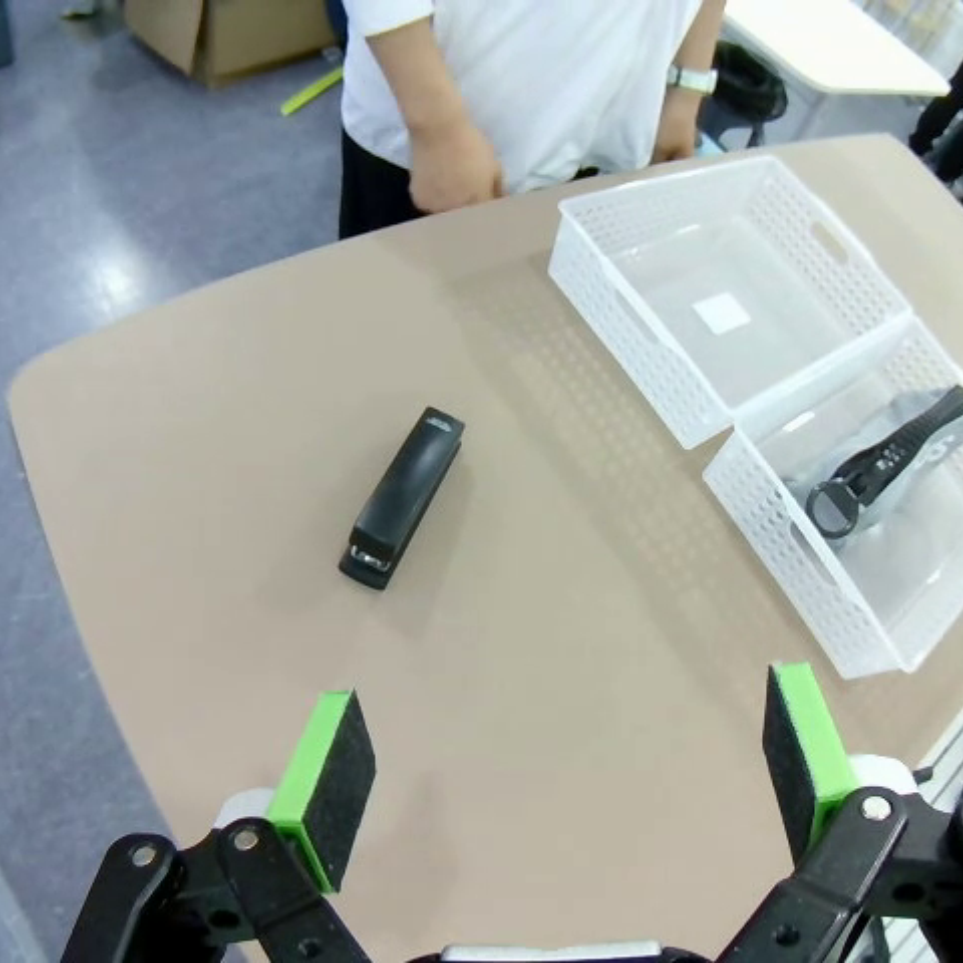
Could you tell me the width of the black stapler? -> 3.2cm.
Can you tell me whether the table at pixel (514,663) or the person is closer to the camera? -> The table.
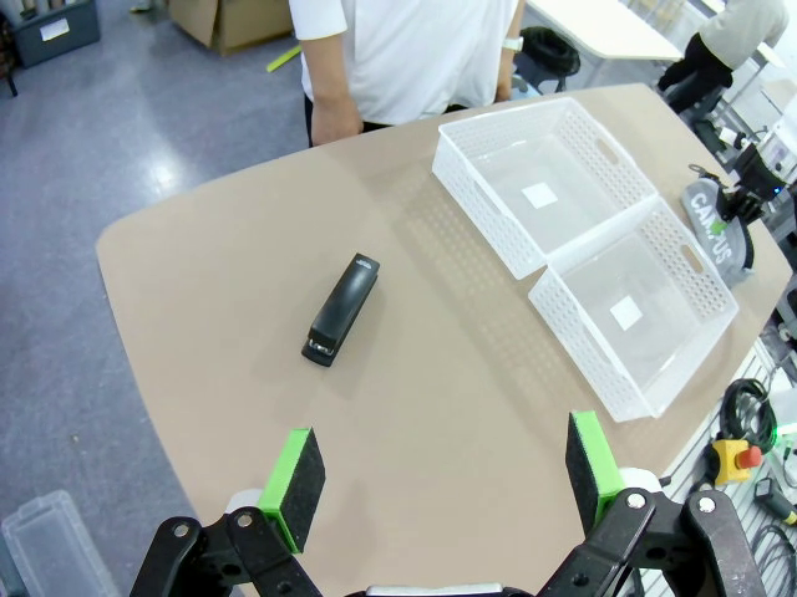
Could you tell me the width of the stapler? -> 3.4cm.
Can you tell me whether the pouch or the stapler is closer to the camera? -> The stapler.
